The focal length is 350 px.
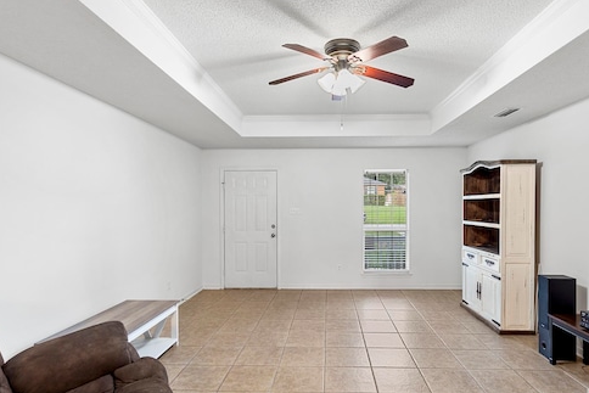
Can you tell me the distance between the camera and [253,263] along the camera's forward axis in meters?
5.90

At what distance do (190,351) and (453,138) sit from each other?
4.31 m

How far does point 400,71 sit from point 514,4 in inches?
45.9

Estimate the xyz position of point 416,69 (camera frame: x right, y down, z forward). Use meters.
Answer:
(1.13, -1.16, 3.19)

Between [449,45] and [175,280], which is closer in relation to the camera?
[449,45]

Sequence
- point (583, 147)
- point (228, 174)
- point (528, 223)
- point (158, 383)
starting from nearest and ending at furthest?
point (158, 383) → point (583, 147) → point (528, 223) → point (228, 174)

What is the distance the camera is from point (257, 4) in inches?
86.5

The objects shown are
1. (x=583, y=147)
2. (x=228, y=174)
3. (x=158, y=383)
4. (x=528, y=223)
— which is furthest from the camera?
(x=228, y=174)

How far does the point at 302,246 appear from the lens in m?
5.81

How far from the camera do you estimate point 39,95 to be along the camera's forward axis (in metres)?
2.64

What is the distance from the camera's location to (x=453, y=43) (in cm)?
263

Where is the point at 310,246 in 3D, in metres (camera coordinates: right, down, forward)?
(0.29, 0.84, 5.80)

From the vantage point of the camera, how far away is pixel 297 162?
19.1 ft

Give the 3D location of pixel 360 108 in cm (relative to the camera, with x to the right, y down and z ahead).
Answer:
(87, -112, 449)

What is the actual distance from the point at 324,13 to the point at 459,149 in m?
4.22

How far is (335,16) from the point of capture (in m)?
2.30

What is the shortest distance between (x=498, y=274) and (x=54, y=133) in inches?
170

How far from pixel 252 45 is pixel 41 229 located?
2.03 m

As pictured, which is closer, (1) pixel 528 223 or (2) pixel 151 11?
(2) pixel 151 11

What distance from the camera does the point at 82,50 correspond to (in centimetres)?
229

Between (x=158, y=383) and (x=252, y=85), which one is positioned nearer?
(x=158, y=383)

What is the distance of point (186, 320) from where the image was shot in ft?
14.1

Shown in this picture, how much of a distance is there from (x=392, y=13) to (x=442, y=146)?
377 centimetres
